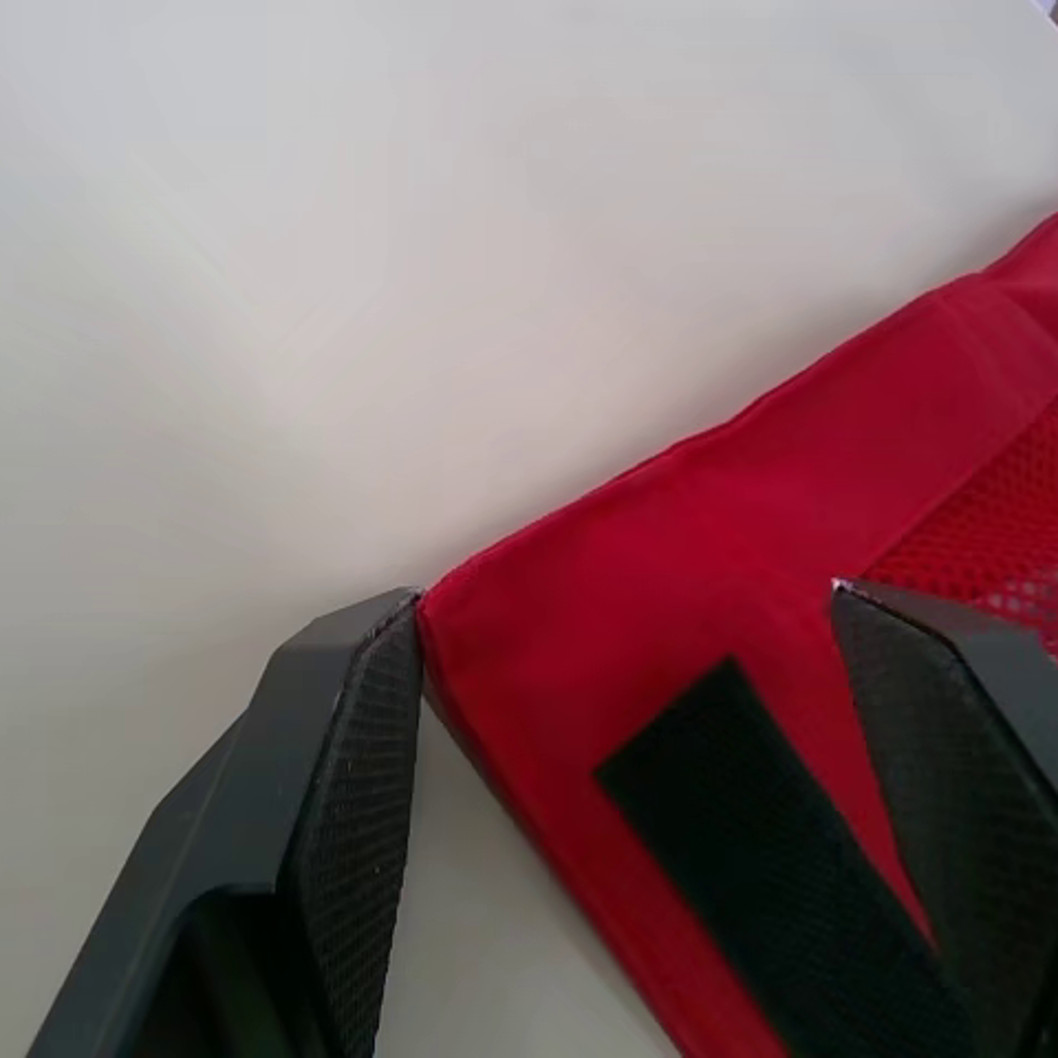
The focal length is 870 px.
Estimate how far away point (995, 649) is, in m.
0.075
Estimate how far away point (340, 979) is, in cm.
6.6
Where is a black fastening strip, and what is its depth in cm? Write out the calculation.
Position in the image: (768, 884)
Endpoints: (719, 948), (862, 848)
Apparent size = sqrt((862 - 719)^2 + (948 - 848)^2) = 174 px
True size: about 2.0 cm
Distance = focal length * true size / apparent size = 870 * 2.0 / 174 = 10.0 cm
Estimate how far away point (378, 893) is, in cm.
7.5
